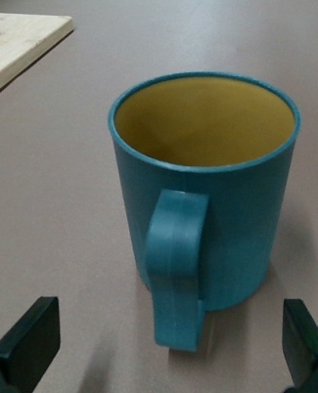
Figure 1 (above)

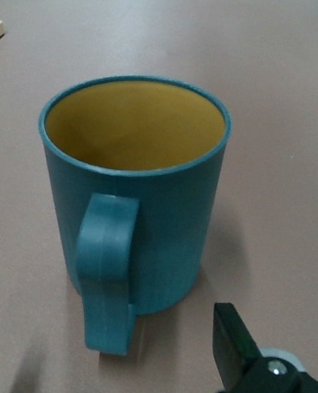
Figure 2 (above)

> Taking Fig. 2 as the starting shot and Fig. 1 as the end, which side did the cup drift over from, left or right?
left
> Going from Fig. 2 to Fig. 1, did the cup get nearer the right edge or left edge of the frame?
right edge
